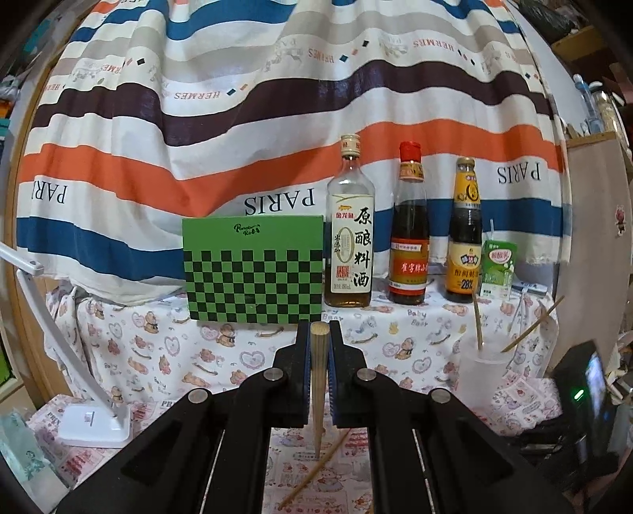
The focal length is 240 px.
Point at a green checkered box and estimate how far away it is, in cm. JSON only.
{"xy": [253, 269], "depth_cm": 27.8}
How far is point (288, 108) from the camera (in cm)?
31.2
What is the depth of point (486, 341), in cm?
31.4
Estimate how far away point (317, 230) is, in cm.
27.3
